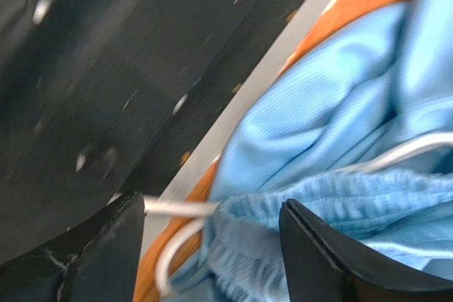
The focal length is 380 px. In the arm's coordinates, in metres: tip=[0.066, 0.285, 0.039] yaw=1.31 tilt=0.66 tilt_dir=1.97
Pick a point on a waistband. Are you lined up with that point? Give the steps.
Waistband: pixel (338, 202)
Where the gripper would land, going straight down: (177, 171)
Offset right in the image ~ 0.057 m
Offset up in the image ~ -0.011 m
Image right, in the arm's axes = (cos(yaw), sin(yaw)) = (cos(1.31), sin(1.31)) = (0.258, 0.966)
Image up, in the arm's axes = (-sin(yaw), cos(yaw)) = (-0.966, 0.258)
Move = offset right * image right + offset up * image up = 0.057 * (0.258, 0.966) + (-0.011) * (-0.966, 0.258) = (0.025, 0.052) m
Target = tip + move = (0.066, 0.285) + (0.025, 0.052) = (0.091, 0.337) m
Distance to move = sqrt(0.025**2 + 0.052**2) = 0.058 m
Lined up (within 0.02 m)? 0.058 >= 0.02, so no
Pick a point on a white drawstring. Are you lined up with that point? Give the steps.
White drawstring: pixel (182, 209)
Where the gripper would land, going straight down: (177, 171)
Offset right in the image ~ -0.001 m
Offset up in the image ~ -0.017 m
Image right, in the arm's axes = (cos(yaw), sin(yaw)) = (cos(1.31), sin(1.31)) = (0.258, 0.966)
Image up, in the arm's axes = (-sin(yaw), cos(yaw)) = (-0.966, 0.258)
Move = offset right * image right + offset up * image up = -0.001 * (0.258, 0.966) + (-0.017) * (-0.966, 0.258) = (0.016, -0.005) m
Target = tip + move = (0.066, 0.285) + (0.016, -0.005) = (0.082, 0.280) m
Distance to move = sqrt(0.016**2 + (-0.005)**2) = 0.017 m
Lined up (within 0.02 m)? 0.017 < 0.02, so yes
